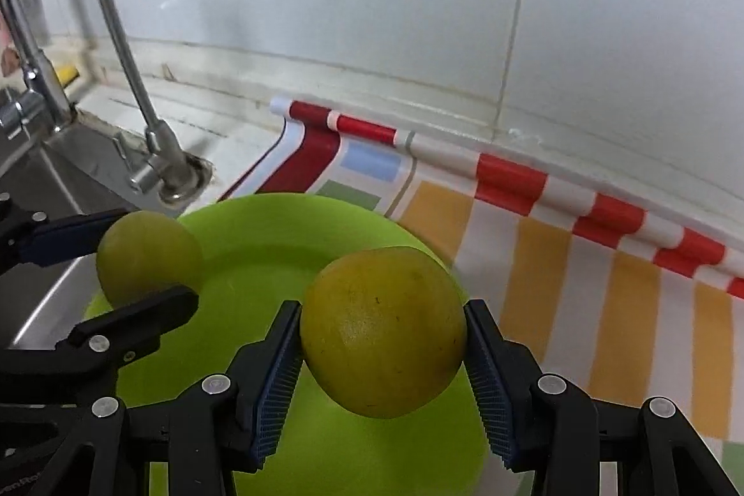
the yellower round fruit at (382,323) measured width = 1.7 in
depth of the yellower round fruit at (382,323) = 3.5 in
